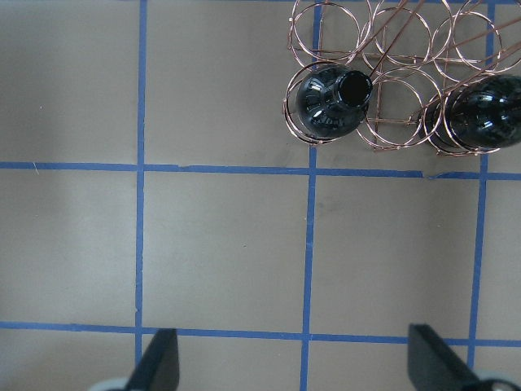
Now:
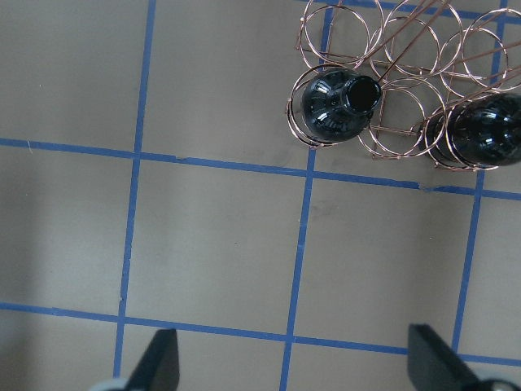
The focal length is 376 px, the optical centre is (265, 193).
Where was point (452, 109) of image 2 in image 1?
[448, 95]
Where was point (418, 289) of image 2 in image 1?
[431, 278]
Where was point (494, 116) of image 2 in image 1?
[490, 98]
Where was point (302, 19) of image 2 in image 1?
[290, 19]
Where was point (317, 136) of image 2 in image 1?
[316, 134]
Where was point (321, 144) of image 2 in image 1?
[320, 141]
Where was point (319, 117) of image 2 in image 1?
[315, 115]
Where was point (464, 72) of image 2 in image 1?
[457, 56]
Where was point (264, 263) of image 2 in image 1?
[274, 264]
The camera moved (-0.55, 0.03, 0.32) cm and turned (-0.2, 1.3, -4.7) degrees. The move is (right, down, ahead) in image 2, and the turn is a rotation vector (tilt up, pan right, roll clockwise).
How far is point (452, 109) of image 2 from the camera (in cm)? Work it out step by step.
Match in image 1: (448, 95)
Lens distortion: small
With the camera's turn undone = (448, 95) rotated by (0.2, -1.3, 4.7) degrees = (445, 110)
Shift in x = 445 - 452 = -7 px, too small to triangulate
Depth: about 41.8 cm
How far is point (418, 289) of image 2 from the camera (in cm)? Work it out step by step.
Match in image 1: (431, 278)
Lens distortion: small
With the camera's turn undone = (431, 278) rotated by (0.2, -1.3, 4.7) degrees = (413, 289)
Shift in x = 413 - 418 = -5 px, too small to triangulate
Depth: about 53.4 cm
